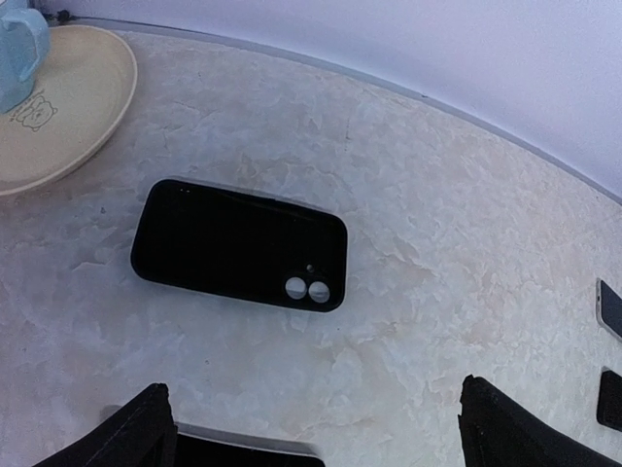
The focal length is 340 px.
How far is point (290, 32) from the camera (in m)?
0.347
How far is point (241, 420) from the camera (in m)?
0.197
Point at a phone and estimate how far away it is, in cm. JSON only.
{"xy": [206, 238], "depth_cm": 23.3}
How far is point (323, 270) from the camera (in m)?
0.253
